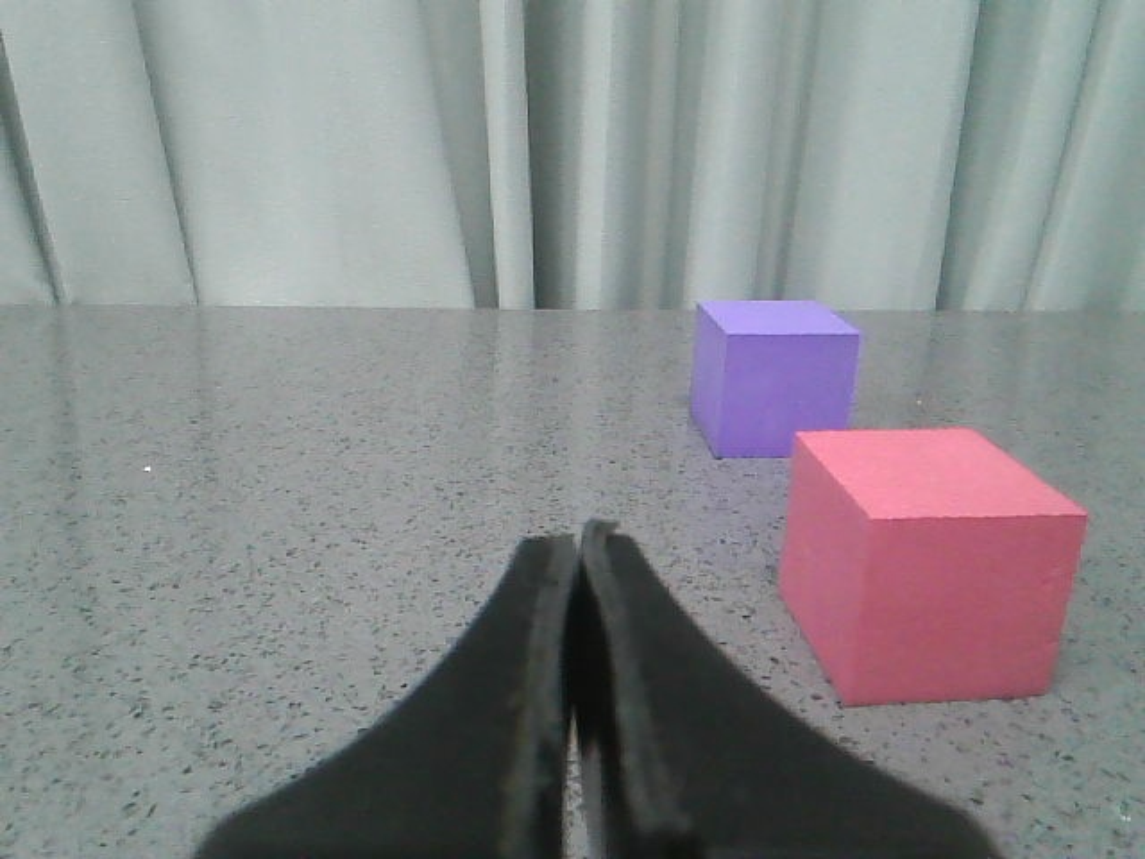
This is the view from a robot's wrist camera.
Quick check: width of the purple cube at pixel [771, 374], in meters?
Approx. 0.078 metres.

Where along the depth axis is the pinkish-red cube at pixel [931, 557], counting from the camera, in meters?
Approx. 0.233 metres.

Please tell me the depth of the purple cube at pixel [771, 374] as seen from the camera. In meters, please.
Approx. 0.391 metres.

